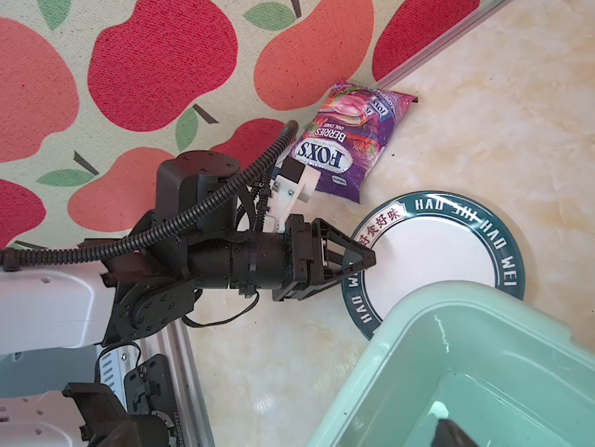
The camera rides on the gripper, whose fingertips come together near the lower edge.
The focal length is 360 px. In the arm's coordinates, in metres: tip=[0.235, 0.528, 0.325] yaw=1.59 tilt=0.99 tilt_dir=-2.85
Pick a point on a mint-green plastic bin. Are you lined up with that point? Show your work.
Mint-green plastic bin: pixel (450, 334)
Where the gripper would land if it went straight down: (399, 441)
Gap right in the picture ≈ 0.054 m
Gap up in the picture ≈ 0.061 m
Picture right, in the arm's axes = (cos(yaw), sin(yaw)) = (cos(1.59), sin(1.59)) = (-0.019, 1.000)
Picture up, in the arm's axes = (-sin(yaw), cos(yaw)) = (-1.000, -0.019)
Move = gap right × picture right + gap up × picture up = 0.054 × (-0.019, 1.000) + 0.061 × (-1.000, -0.019) = (-0.062, 0.053) m
Target = tip + move = (0.235, 0.528) + (-0.062, 0.053) = (0.173, 0.581) m
Distance to move = √((-0.062)² + 0.053²) = 0.082 m
Lined up (within 0.02 m)? 0.082 ≥ 0.02, so no
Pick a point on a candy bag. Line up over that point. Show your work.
Candy bag: pixel (344, 139)
Where the gripper would land if it went straight down: (399, 441)
Gap right in the picture ≈ -0.024 m
Gap up in the picture ≈ 0.327 m
Picture right, in the arm's axes = (cos(yaw), sin(yaw)) = (cos(1.59), sin(1.59)) = (-0.019, 1.000)
Picture up, in the arm's axes = (-sin(yaw), cos(yaw)) = (-1.000, -0.019)
Move = gap right × picture right + gap up × picture up = -0.024 × (-0.019, 1.000) + 0.327 × (-1.000, -0.019) = (-0.327, -0.030) m
Target = tip + move = (0.235, 0.528) + (-0.327, -0.030) = (-0.092, 0.498) m
Distance to move = √((-0.327)² + (-0.030)²) = 0.328 m
Lined up to begin with (within 0.02 m)? 0.328 ≥ 0.02, so no
